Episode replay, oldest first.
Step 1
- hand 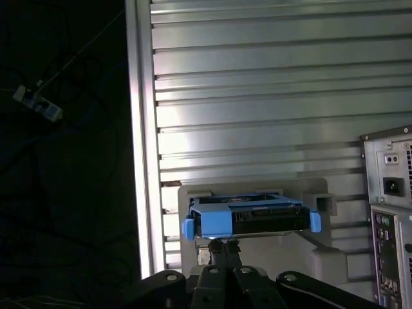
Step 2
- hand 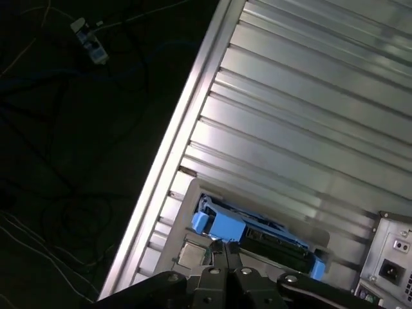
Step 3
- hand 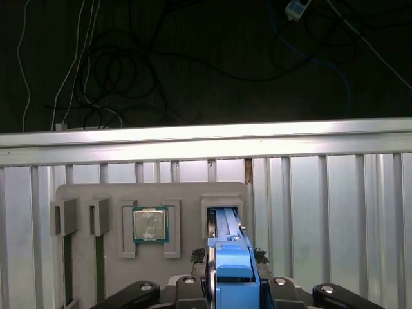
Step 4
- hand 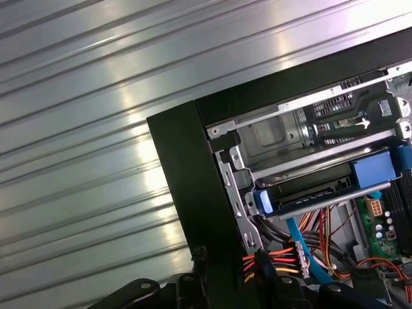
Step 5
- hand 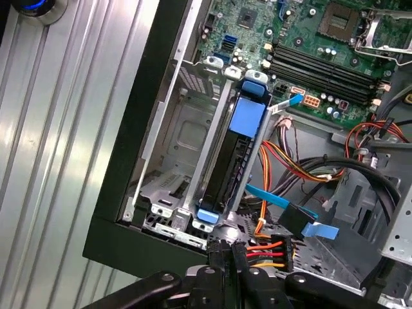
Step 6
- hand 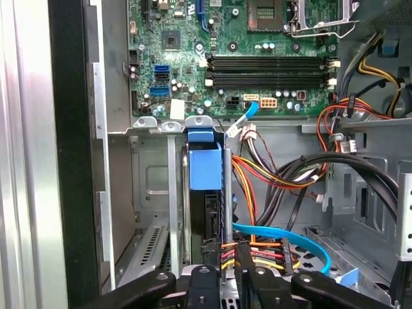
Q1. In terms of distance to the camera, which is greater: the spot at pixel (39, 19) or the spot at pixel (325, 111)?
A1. Looks like the spot at pixel (325, 111).

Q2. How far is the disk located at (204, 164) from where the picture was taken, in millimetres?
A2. 165 mm.

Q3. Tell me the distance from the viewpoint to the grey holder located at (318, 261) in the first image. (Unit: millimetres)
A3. About 227 mm from the camera.

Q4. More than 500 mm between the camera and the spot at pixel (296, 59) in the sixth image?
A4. no

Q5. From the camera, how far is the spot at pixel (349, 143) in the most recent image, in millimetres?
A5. Maybe 269 mm.

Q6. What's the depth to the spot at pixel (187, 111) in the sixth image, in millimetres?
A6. Somewhere near 299 mm.

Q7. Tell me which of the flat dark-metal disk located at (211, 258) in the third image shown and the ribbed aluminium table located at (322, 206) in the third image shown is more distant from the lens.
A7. Probably the ribbed aluminium table.

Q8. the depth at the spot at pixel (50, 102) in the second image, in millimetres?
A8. 1188 mm from the camera.

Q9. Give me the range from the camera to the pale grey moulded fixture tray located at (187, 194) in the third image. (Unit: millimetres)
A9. Looks like 269 mm.

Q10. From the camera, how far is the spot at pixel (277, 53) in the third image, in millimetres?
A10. The depth is 1094 mm.

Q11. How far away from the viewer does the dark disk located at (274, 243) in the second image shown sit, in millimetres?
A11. Approximately 217 mm.

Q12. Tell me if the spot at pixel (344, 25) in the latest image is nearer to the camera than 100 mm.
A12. no

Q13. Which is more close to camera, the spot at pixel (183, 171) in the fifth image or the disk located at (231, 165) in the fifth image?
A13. Closer: the disk located at (231, 165) in the fifth image

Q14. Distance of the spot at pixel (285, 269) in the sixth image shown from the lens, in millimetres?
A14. The camera is 168 mm from the spot at pixel (285, 269) in the sixth image shown.

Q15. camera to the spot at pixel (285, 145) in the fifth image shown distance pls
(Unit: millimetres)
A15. Estimated at 310 mm.

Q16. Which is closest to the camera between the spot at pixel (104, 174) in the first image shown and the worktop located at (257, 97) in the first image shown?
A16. The worktop located at (257, 97) in the first image shown is the nearer one.

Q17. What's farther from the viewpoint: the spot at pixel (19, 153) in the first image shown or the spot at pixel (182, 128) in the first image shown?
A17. The spot at pixel (19, 153) in the first image shown is more distant.

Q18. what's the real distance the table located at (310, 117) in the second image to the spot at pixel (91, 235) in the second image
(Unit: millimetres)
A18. Roughly 1141 mm in a straight line.

